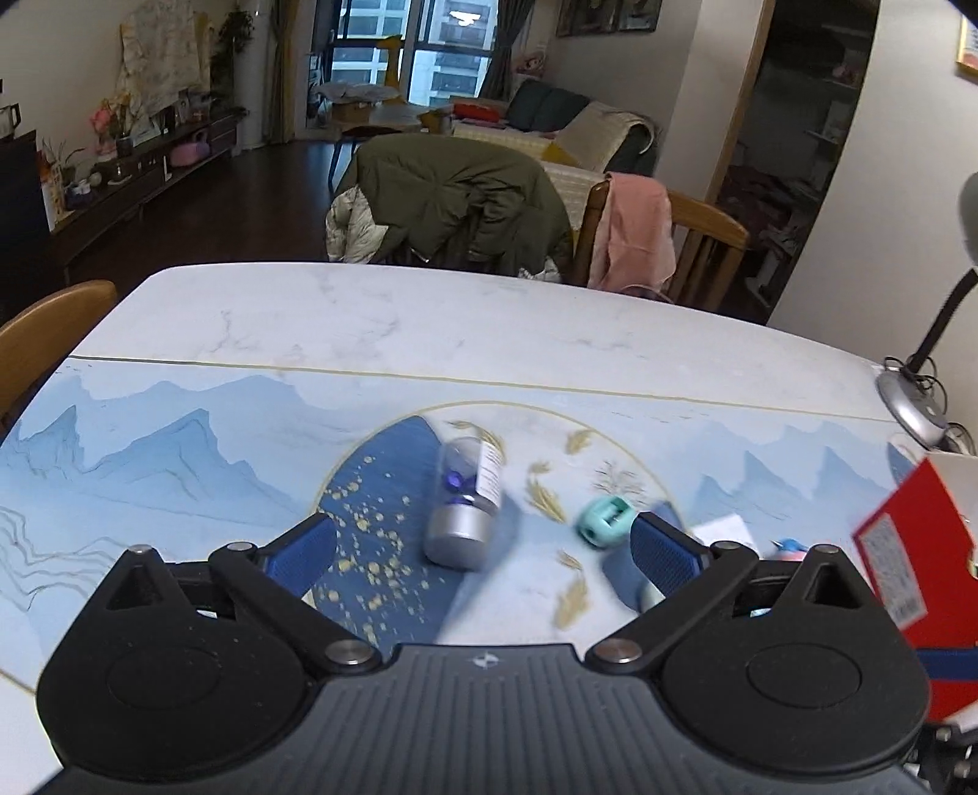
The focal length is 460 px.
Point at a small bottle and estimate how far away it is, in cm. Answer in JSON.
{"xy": [466, 501], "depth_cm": 23.9}
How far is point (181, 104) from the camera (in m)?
2.338
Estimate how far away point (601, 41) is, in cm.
216.7
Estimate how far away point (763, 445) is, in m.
0.371
